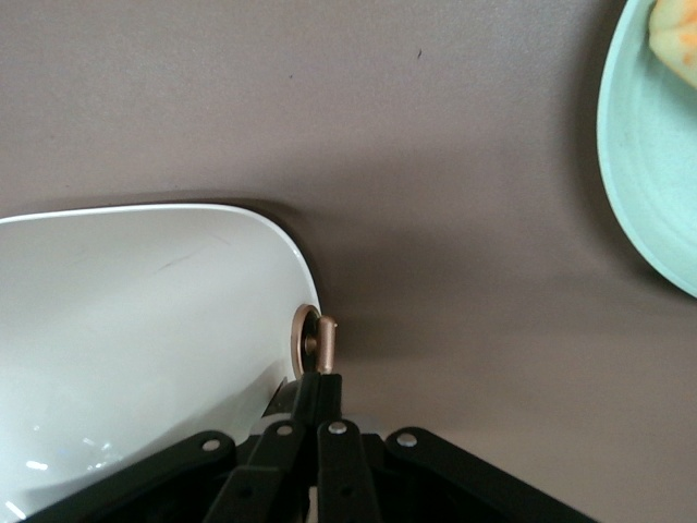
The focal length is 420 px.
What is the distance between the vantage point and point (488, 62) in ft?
0.606

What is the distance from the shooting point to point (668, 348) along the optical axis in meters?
0.217

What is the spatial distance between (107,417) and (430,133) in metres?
0.170

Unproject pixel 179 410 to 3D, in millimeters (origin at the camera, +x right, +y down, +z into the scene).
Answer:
(-50, 43, 121)

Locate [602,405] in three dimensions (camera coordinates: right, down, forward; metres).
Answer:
(0.142, 0.081, 0.236)

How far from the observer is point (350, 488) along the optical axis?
8.4 cm

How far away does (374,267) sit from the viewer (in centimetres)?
23.0

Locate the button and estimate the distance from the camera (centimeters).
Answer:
(326, 347), 20.2 centimeters

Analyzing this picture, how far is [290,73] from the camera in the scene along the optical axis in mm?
201

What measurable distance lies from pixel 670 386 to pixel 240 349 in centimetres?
22.8

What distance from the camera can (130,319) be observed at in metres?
0.131

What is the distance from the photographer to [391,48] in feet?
0.621

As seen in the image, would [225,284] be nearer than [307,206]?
Yes

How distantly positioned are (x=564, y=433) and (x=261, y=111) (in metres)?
0.249

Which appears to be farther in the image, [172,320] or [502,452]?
[502,452]

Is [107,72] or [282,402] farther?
[107,72]

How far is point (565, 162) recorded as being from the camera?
7.62 inches

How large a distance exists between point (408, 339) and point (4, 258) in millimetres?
194
